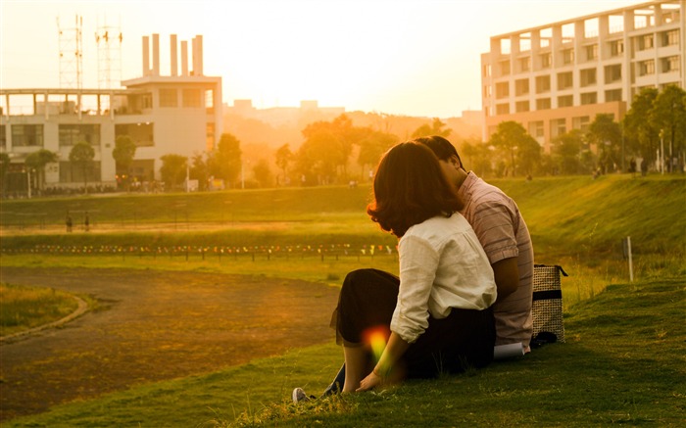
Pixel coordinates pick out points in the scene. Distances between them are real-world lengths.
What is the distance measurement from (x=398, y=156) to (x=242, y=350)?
1720 centimetres

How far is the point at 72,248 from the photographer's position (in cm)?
6172

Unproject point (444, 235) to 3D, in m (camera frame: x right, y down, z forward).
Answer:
(0.67, 0.14, 6.54)

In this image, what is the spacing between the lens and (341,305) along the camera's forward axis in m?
6.77

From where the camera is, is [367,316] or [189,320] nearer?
[367,316]

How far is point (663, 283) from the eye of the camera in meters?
13.3

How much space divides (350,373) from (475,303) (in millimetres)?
997

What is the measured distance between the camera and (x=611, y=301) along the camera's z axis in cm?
1216

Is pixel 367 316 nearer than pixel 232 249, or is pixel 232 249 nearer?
pixel 367 316

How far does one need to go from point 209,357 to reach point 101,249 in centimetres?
4000

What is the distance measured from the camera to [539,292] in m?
8.42

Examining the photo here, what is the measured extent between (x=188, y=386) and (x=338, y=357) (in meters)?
3.27

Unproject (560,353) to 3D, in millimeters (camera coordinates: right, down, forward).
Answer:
(1740, 1115, 7938)

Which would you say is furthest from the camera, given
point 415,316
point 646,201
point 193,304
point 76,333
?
point 646,201

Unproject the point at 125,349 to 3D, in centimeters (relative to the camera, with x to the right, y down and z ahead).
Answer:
(-528, 329, 2409)

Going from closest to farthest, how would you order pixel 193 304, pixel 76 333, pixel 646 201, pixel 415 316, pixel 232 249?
pixel 415 316
pixel 76 333
pixel 193 304
pixel 646 201
pixel 232 249

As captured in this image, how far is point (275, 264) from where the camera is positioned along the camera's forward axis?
155ft

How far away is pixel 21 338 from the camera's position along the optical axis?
2675 cm

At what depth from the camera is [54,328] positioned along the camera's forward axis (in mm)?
28484

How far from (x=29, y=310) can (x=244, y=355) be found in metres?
11.5

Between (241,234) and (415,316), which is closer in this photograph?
(415,316)

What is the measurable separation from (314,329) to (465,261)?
19.5m

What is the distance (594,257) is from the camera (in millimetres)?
39406
